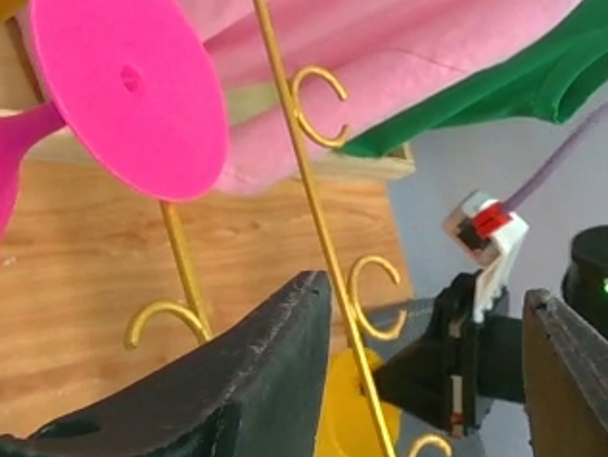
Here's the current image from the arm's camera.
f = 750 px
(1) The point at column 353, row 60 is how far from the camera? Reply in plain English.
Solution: Along the camera's viewing axis, the point at column 353, row 60 is 470 mm out.
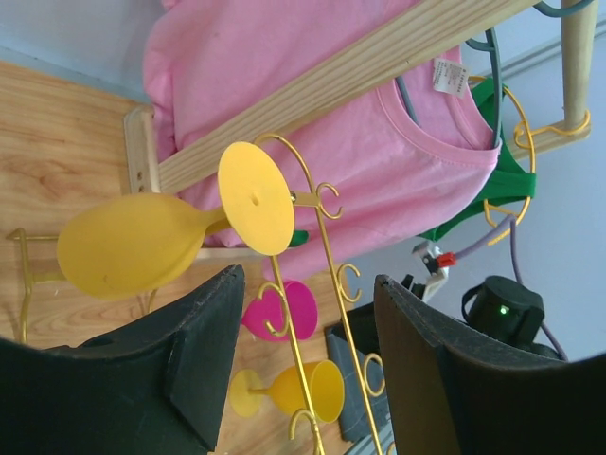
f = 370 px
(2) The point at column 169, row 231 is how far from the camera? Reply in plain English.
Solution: Along the camera's viewing axis, the point at column 169, row 231 is 257 mm out.
